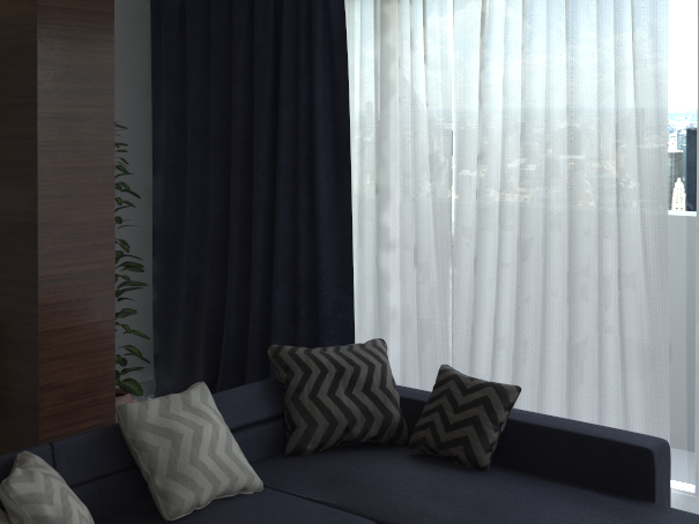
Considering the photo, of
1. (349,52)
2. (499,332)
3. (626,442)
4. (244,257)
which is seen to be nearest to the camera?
(626,442)

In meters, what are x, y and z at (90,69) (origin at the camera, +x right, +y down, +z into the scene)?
(-1.24, -0.92, 4.78)

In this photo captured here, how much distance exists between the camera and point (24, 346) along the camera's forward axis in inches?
188

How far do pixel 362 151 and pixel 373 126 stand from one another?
154 millimetres

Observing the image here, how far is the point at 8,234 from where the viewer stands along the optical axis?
188 inches

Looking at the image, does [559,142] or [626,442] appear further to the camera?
[559,142]

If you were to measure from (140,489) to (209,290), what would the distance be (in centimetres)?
242

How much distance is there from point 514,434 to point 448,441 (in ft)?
0.93

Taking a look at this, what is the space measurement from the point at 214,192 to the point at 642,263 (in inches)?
103

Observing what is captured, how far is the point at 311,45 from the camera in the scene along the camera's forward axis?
5.68 metres

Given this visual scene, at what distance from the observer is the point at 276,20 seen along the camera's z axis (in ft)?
19.0

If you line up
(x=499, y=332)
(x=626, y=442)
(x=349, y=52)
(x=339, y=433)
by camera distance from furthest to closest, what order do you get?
(x=349, y=52), (x=499, y=332), (x=339, y=433), (x=626, y=442)

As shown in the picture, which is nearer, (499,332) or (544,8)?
(544,8)

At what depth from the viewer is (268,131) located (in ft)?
19.2

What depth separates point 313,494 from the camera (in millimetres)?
4107

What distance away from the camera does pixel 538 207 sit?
500 centimetres

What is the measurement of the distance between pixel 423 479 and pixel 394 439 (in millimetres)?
512

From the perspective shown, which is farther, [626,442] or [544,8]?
[544,8]

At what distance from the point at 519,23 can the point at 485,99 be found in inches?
16.0

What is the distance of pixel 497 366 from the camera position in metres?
5.21

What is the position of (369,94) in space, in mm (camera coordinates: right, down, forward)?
(109, -918, 5536)

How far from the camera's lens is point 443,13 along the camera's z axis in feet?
17.0

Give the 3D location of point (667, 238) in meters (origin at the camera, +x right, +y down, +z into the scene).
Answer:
(1.40, -0.11, 4.61)
